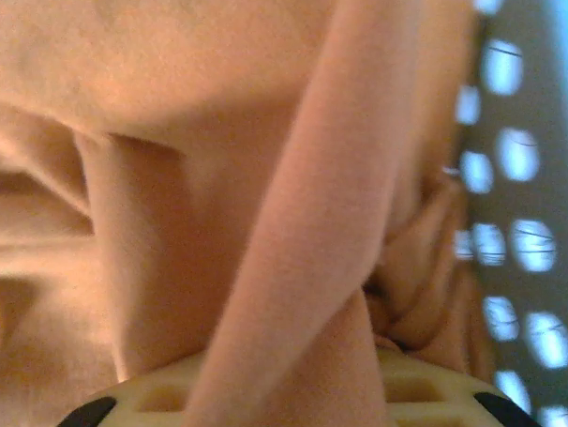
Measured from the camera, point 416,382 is 7.0 cm away.
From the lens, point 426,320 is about 8.5 cm away.
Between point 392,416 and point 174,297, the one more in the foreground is point 392,416.
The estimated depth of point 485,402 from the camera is 6.0 cm.
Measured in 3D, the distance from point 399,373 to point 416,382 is 0.3 cm.
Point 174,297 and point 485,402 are 6.7 cm apart.
